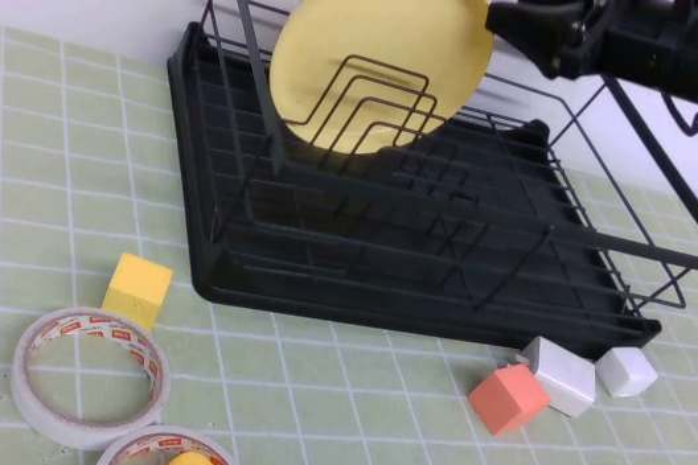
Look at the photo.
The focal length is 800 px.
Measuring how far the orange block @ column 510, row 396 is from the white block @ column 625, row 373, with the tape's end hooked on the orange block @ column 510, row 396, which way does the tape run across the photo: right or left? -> Right
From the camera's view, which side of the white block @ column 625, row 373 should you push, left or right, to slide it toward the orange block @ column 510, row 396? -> Right
